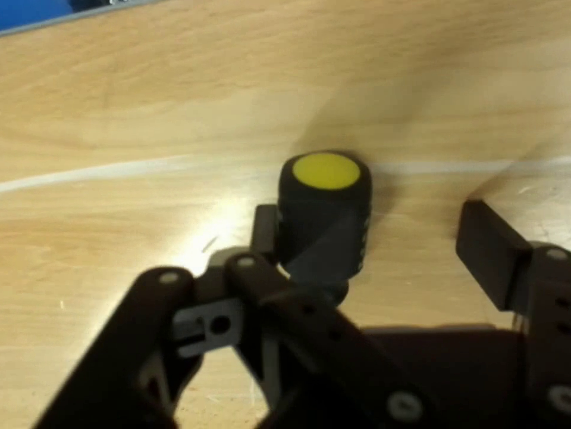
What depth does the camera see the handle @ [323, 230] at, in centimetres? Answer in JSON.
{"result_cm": 14.8}
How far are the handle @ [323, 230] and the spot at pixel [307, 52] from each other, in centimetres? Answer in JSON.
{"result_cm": 6.6}
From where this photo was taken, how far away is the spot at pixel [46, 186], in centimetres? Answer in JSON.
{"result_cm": 21.1}
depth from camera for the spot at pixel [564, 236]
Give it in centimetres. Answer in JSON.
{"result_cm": 16.6}
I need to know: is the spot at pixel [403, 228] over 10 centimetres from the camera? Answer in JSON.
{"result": true}
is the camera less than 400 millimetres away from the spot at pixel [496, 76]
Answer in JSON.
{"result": true}
